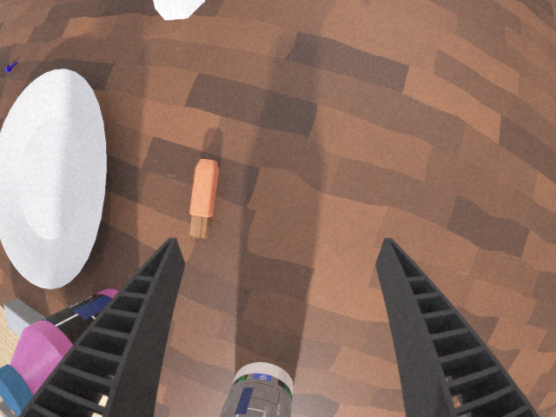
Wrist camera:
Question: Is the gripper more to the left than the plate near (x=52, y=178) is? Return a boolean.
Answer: false

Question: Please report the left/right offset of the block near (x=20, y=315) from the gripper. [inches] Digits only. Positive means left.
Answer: 11.5

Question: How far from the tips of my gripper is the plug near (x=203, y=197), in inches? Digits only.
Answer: 3.7

